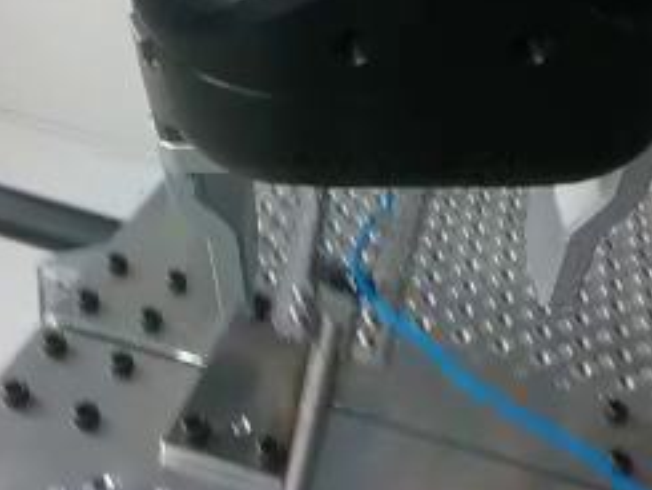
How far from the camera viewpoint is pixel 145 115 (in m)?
1.733

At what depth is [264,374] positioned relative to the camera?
350mm

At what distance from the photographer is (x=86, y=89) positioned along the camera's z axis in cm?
172.7

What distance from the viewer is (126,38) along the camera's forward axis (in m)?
1.636

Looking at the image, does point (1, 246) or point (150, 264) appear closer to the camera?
point (150, 264)

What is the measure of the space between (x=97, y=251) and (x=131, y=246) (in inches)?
1.02

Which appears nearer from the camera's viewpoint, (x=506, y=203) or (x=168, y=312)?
(x=168, y=312)

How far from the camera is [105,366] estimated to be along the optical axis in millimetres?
344

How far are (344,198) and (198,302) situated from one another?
0.422ft

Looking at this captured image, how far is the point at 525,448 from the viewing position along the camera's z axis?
346mm

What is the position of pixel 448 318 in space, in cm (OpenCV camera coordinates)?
(6.2, 3.7, 40.9)

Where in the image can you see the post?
(302, 427)

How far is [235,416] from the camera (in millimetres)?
327

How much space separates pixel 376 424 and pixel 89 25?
148.0cm

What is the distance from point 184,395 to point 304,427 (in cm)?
10.7

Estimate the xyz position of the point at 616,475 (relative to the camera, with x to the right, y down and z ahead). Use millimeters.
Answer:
(122, 97, 342)

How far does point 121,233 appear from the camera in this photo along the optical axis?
419 mm

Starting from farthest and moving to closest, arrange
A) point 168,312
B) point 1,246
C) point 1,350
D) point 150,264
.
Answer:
point 1,246, point 1,350, point 150,264, point 168,312
